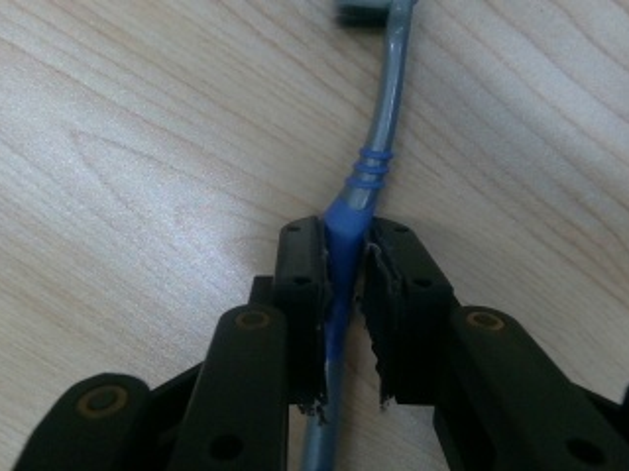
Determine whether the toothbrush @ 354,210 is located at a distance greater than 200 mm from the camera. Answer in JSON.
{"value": false}
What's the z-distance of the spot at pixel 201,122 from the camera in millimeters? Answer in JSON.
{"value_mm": 103}
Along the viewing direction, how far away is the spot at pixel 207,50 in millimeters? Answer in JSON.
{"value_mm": 100}
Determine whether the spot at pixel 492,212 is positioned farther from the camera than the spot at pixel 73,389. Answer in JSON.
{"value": true}
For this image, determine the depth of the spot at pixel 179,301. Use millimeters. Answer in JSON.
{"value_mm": 111}
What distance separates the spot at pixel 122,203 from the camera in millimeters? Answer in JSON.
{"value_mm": 105}
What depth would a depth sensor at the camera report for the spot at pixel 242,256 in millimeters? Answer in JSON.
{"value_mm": 109}
